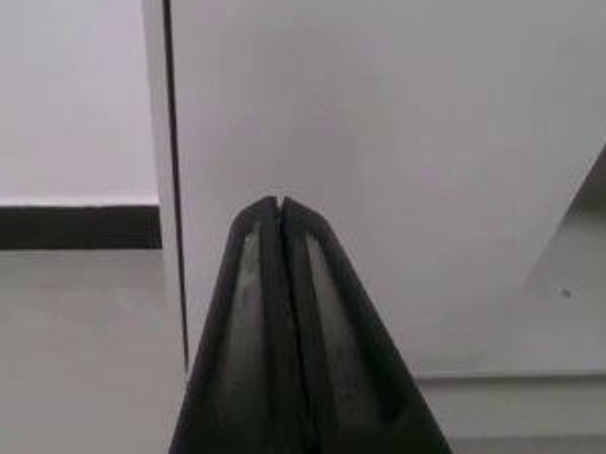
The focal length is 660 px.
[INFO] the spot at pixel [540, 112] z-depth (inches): 12.1
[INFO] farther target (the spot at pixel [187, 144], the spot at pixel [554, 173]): spot at pixel [554, 173]
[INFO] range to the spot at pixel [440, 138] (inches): 12.3
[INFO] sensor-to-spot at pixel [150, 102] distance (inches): 10.7
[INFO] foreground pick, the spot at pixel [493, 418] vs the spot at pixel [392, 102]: spot at pixel [392, 102]
